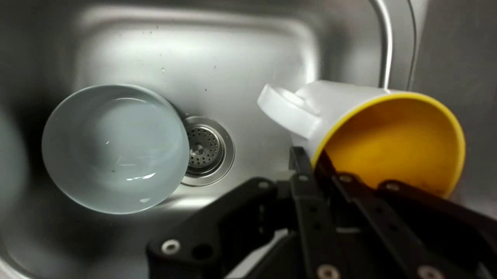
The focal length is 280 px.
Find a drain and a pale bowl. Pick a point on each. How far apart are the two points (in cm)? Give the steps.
Drain: pixel (204, 147), depth ≈ 45.5 cm
Pale bowl: pixel (117, 151), depth ≈ 43.4 cm
Difference across the image ≈ 12.9 cm
Depth difference = 45.5 − 43.4 = 2.1 cm
Total distance = √(difference across the image² + depth difference²) = √(12.9² + 2.1²) = 13.1 cm
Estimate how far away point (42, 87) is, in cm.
38.2
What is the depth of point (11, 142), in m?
0.34
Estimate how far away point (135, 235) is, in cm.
45.5
